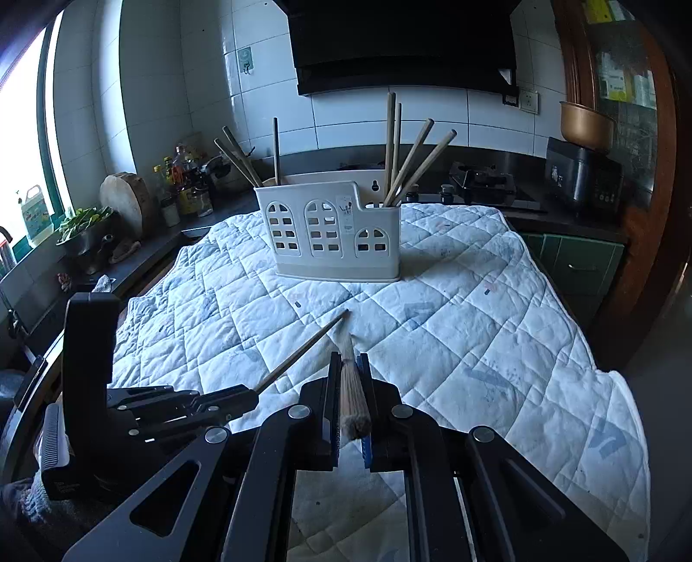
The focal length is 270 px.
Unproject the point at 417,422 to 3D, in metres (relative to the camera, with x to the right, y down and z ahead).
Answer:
(0.023, 0.040, 0.075)

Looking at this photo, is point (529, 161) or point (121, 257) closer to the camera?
point (121, 257)

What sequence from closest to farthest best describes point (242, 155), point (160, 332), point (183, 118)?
point (242, 155) → point (160, 332) → point (183, 118)

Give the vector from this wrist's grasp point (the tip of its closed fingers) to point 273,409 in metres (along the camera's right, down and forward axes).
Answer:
(-0.068, 0.071, 0.099)

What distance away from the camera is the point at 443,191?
715 millimetres

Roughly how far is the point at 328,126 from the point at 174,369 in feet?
3.62

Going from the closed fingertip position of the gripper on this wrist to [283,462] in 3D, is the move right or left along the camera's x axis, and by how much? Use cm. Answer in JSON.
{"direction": "left", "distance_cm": 1.7}

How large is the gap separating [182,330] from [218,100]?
1231 mm

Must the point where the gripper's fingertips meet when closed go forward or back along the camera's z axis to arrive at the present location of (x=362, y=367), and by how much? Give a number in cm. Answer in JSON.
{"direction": "back", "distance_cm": 1.8}

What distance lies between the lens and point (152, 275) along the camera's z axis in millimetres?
672

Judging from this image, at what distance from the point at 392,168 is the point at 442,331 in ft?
0.69

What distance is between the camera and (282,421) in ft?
0.24

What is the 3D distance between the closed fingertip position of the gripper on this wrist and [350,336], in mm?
169

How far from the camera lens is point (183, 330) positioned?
335 millimetres

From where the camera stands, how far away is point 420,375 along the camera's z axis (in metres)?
0.24

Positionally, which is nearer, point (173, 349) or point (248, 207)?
point (173, 349)

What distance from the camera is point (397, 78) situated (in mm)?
766

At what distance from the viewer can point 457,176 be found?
832 millimetres

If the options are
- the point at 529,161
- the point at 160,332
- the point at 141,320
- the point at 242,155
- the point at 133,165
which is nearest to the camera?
the point at 242,155

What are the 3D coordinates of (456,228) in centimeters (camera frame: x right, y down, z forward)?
(22.2, -13.3, 48.9)

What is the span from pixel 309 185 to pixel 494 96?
1078 mm

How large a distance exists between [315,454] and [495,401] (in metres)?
0.21

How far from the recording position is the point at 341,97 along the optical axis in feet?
2.96

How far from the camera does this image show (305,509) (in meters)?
0.15

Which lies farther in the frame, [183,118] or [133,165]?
[183,118]

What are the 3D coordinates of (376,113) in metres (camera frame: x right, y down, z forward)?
(0.135, -0.759, 0.927)

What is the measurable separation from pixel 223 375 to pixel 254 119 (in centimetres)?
120.2
